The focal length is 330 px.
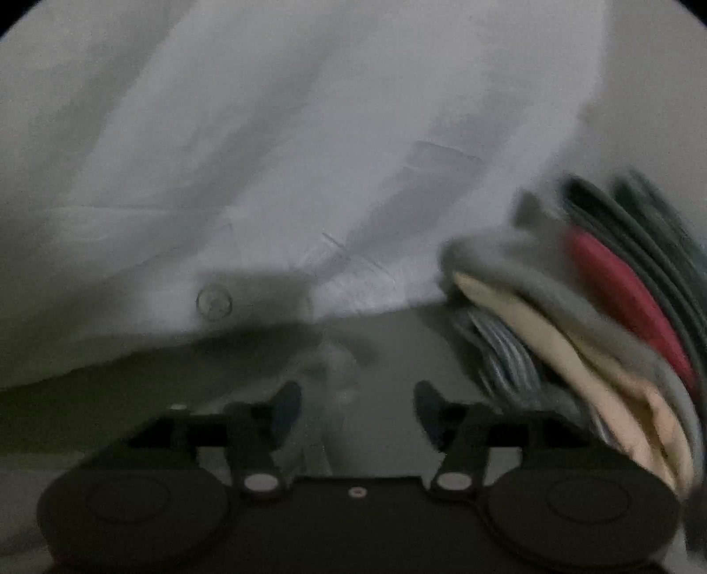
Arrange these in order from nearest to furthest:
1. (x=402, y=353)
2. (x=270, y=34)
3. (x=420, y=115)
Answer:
(x=270, y=34)
(x=420, y=115)
(x=402, y=353)

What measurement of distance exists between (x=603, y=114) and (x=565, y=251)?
0.659 ft

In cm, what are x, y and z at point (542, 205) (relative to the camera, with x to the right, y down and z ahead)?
(18.6, -10.4, 28.8)

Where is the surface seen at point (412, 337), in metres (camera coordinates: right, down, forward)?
(0.048, 0.028, 0.300)

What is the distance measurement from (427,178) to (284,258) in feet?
0.421

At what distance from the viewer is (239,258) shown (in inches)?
9.07

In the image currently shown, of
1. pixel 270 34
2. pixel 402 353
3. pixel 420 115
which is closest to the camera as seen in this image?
pixel 270 34

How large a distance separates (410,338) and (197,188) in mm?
216

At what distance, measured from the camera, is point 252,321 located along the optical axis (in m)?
0.270

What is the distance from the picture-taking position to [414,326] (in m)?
0.311

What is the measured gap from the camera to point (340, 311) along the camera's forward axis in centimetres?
30.7

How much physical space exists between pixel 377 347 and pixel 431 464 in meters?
0.116

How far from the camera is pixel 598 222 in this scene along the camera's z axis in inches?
8.13

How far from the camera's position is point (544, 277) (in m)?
0.229

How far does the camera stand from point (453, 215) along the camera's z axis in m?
0.275

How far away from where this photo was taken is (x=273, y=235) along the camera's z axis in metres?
0.231

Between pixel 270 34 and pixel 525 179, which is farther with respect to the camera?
pixel 525 179

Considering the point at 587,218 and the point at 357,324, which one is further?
the point at 357,324

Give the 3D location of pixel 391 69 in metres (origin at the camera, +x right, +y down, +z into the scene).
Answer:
(0.021, -0.157, 0.175)

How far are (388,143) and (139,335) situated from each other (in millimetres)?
247

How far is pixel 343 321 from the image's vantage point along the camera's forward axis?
31.2 cm

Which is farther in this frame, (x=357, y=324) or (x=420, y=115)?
(x=357, y=324)

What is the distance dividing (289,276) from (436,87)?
18.5 cm
